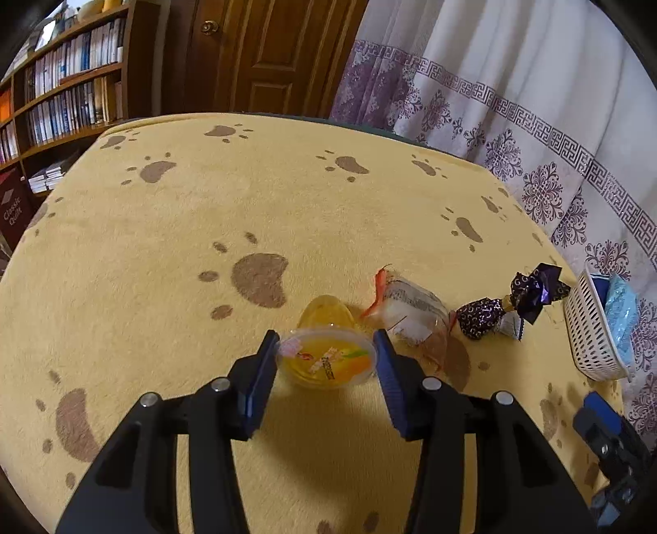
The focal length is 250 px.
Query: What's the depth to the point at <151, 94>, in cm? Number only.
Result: 71
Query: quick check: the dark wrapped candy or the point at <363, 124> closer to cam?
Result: dark wrapped candy
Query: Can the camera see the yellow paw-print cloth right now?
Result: Yes.
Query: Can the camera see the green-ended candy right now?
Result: No.
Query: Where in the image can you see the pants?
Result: Not found.
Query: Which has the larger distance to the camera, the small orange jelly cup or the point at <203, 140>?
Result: point at <203, 140>
